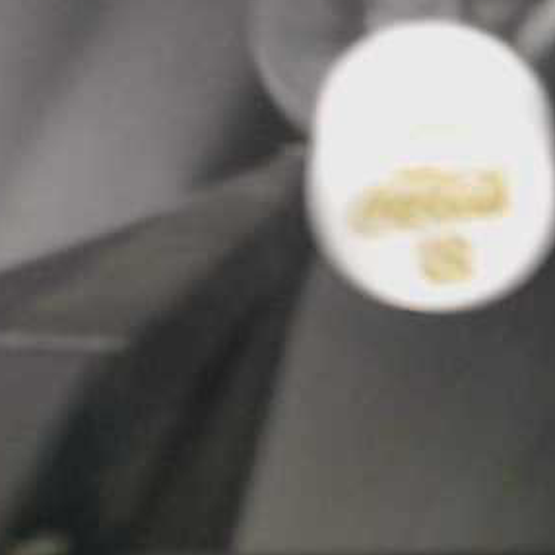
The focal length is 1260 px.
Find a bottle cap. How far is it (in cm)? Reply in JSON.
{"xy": [433, 163], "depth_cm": 15.6}
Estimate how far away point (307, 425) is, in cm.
39.5
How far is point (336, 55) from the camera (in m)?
0.209
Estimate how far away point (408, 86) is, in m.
0.158
